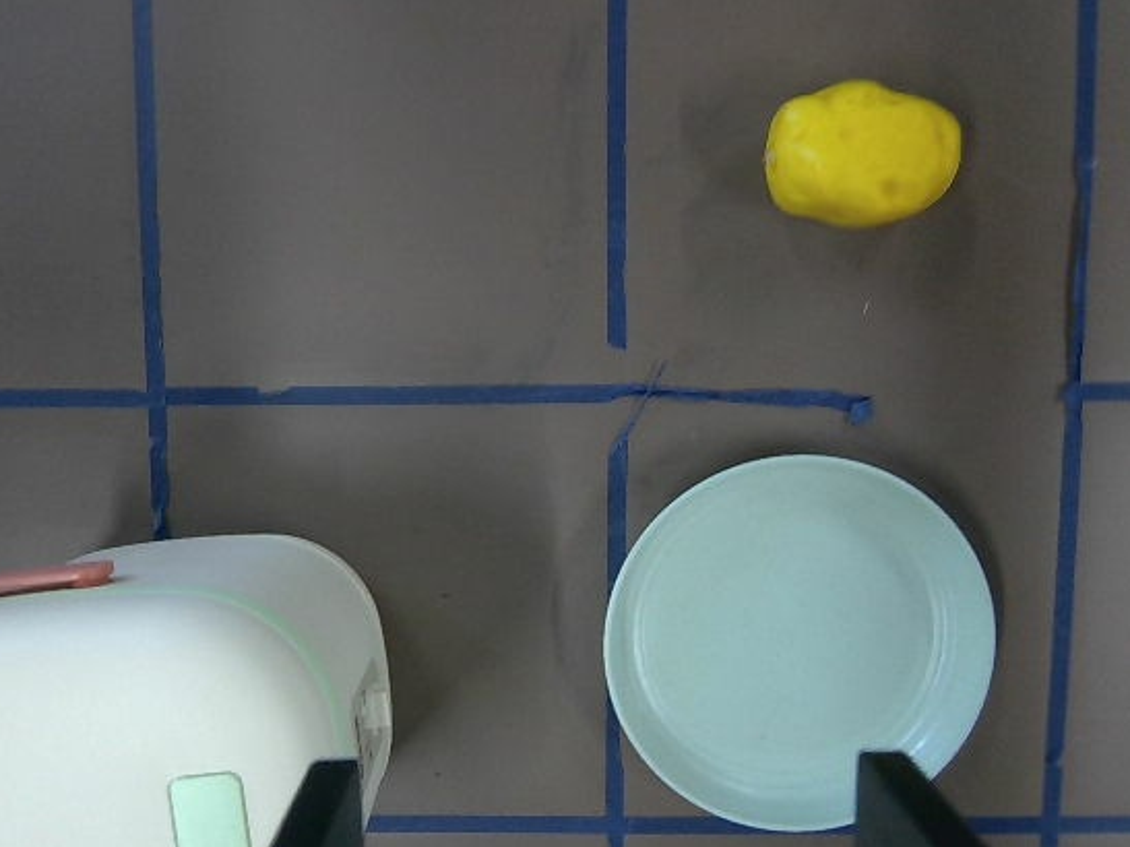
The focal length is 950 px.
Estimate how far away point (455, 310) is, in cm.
49.7
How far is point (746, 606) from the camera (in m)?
0.50
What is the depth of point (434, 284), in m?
0.50
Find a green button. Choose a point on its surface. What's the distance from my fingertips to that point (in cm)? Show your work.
Where the fingertips would meet: at (605, 794), depth ≈ 16.0 cm
Green button: at (209, 819), depth ≈ 33.5 cm
Forward = object depth − fingertip depth = 33.5 − 16.0 = 17.5 cm
Right of the fingertips ≈ -12.7 cm
Down from the fingertips ≈ 7.5 cm
Straight-line distance = √(forward² + right² + down²) = √(17.5² + (-12.7)² + 7.5²) = 22.9 cm
